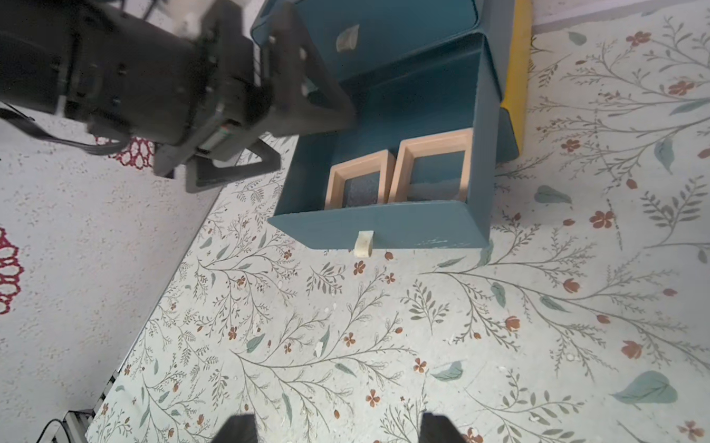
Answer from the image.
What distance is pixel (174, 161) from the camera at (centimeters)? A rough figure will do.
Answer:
Its depth is about 22cm.
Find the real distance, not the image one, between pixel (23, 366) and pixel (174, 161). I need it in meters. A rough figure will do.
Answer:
0.62m
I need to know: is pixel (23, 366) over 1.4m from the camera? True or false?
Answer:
false
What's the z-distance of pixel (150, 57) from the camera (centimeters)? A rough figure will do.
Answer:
Approximately 19cm.
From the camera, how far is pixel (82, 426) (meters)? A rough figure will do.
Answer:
Around 0.59m.
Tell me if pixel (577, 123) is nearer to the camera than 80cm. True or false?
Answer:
true
